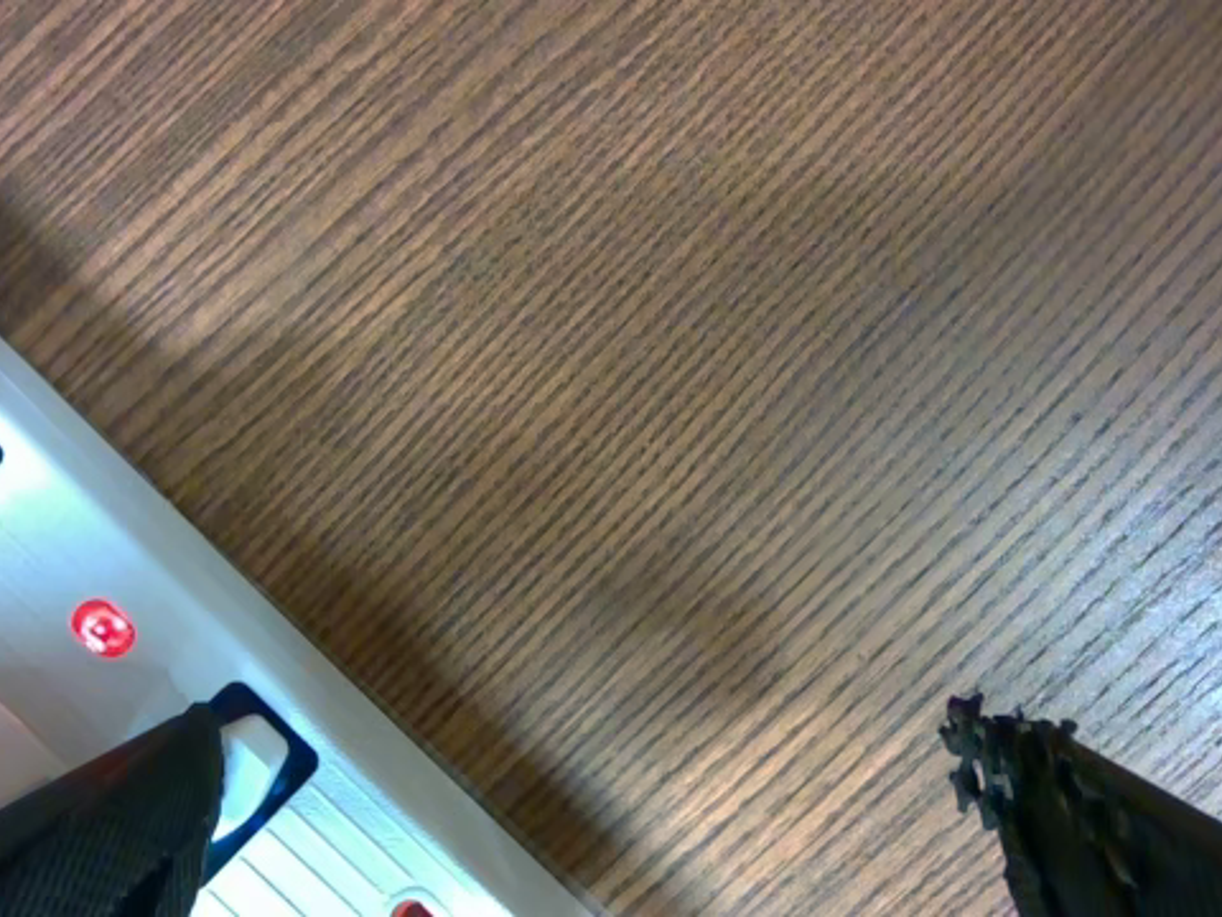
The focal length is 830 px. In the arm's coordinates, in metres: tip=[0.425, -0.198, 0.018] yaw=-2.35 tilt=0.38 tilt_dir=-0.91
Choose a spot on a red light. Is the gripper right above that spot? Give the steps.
Red light: at (103, 627)
Where the gripper would land: (598, 681)
Gap right in the picture ≈ -0.061 m
Gap up in the picture ≈ 0.015 m
Picture right, in the arm's axes = (cos(yaw), sin(yaw)) = (cos(-2.35), sin(-2.35)) = (-0.703, -0.711)
Picture up, in the arm's axes = (-sin(yaw), cos(yaw)) = (0.711, -0.703)
Move = gap right × picture right + gap up × picture up = -0.061 × (-0.703, -0.711) + 0.015 × (0.711, -0.703) = (0.054, 0.033) m
New position = tip + move = (0.425, -0.198) + (0.054, 0.033) = (0.479, -0.165) m
Distance to move = √(0.054² + 0.033²) = 0.063 m
Lined up (within 0.02 m)? 0.063 ≥ 0.02, so no
